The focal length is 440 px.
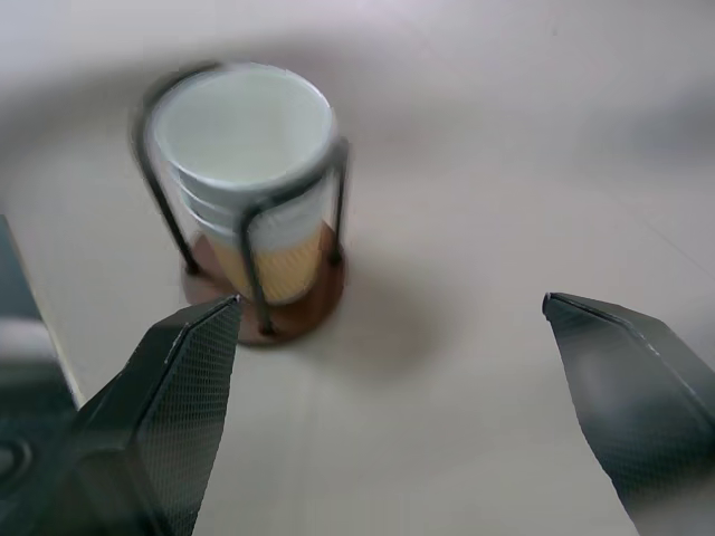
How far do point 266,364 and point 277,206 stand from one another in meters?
0.121

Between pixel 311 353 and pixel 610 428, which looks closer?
pixel 610 428

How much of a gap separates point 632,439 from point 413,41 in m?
0.455

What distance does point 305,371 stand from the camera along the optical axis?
0.262 metres

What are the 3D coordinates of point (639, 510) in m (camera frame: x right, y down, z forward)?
(0.047, 0.040, 0.071)

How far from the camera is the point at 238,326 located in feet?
0.332

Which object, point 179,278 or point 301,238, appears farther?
point 179,278

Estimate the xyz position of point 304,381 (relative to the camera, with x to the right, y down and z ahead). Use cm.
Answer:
(-2.8, 6.7, 25.9)

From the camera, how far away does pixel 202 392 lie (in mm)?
78

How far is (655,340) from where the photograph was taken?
71mm

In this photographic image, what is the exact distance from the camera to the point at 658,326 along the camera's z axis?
0.246 ft

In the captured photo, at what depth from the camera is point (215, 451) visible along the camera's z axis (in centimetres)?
8.3

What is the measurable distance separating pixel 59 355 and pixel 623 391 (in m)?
0.290

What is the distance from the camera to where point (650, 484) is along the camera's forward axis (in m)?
0.069

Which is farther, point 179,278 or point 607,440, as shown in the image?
point 179,278

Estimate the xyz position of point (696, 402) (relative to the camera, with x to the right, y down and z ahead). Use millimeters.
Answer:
(48, 19, 61)

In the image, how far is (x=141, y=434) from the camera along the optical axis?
2.27 inches

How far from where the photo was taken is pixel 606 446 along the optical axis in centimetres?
7.9

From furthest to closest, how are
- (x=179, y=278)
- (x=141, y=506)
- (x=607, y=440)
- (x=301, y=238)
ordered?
(x=179, y=278)
(x=301, y=238)
(x=607, y=440)
(x=141, y=506)

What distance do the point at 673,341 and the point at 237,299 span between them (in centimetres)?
8.4

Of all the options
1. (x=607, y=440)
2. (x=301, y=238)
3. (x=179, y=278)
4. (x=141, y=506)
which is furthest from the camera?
(x=179, y=278)
